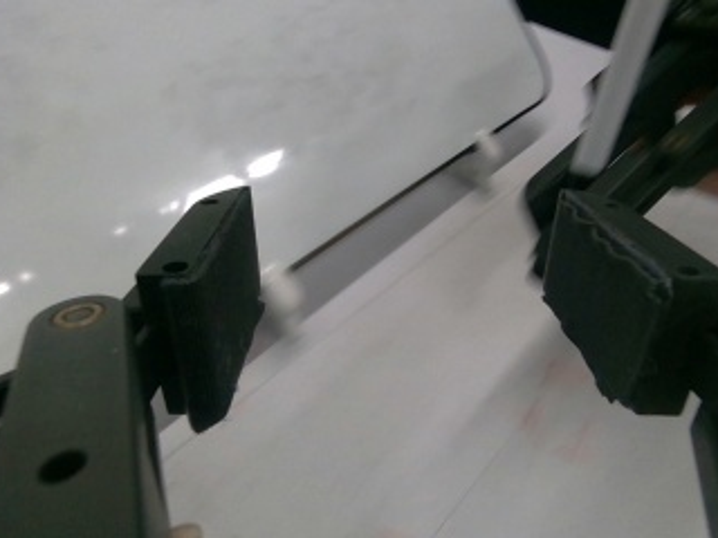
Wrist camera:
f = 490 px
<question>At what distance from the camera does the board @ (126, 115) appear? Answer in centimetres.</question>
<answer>19.7 centimetres</answer>
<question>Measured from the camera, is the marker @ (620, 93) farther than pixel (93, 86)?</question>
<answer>No</answer>
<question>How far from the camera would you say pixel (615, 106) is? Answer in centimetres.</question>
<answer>15.3 centimetres</answer>
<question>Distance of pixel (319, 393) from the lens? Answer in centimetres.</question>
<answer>21.4 centimetres</answer>
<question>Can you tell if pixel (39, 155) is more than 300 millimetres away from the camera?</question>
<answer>No</answer>
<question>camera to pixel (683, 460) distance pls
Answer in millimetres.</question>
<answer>201 millimetres</answer>
